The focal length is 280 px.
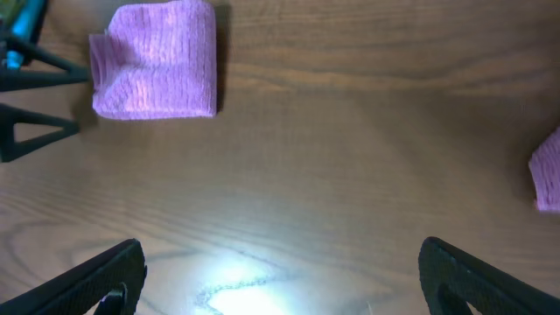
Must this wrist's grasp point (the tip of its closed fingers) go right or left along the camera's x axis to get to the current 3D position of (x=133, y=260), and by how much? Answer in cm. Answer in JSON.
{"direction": "left", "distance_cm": 4.6}

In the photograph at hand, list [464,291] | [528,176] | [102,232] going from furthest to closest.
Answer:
[102,232] → [528,176] → [464,291]

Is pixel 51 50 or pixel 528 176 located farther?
pixel 51 50

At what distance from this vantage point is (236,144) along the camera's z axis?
305 mm

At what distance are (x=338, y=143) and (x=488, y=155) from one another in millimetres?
126

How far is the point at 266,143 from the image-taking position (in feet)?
0.970

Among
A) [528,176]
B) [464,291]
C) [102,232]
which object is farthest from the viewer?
[102,232]

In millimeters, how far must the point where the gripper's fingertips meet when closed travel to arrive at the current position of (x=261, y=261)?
195

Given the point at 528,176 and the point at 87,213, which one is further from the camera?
the point at 87,213

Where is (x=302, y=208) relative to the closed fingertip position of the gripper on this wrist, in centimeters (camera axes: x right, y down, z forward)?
(2.4, 1.6, 18.0)

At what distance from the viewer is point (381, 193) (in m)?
0.257

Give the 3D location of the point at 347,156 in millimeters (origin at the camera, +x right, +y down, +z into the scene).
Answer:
(67, 0, 271)

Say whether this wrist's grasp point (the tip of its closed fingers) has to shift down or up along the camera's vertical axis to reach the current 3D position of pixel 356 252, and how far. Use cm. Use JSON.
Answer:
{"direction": "down", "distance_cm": 5.2}

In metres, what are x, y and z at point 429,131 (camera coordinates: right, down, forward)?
(0.137, -0.022, 0.254)

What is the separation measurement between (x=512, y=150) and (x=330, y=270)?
0.185m

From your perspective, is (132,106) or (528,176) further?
(132,106)

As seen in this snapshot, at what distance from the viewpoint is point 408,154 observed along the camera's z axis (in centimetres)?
25.6

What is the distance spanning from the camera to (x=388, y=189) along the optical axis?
256 mm

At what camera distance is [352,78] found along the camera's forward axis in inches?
11.10

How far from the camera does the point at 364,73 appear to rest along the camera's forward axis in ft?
0.917

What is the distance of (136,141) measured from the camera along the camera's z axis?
13.49 inches

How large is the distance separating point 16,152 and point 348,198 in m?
0.346

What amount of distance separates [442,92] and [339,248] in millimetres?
170

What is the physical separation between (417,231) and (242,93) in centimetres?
22.0

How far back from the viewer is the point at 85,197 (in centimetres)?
35.1

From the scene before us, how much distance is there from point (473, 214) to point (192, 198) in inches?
10.48

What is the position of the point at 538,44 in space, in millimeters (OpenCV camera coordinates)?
(224, -96, 241)
